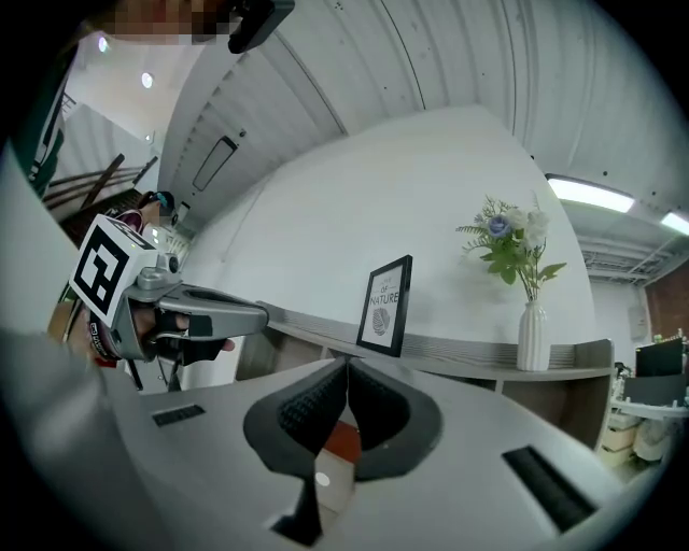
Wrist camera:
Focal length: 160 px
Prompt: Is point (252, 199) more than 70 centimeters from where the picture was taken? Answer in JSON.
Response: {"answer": true}

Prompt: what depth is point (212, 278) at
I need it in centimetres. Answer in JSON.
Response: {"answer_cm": 123.8}

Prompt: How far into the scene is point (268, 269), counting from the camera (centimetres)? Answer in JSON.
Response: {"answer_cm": 79.2}

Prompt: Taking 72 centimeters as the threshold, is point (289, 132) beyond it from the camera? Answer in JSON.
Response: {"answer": true}

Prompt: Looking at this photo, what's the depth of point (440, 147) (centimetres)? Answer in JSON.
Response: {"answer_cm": 61.2}

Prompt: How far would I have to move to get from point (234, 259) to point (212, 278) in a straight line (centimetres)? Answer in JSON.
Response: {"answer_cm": 39.6}

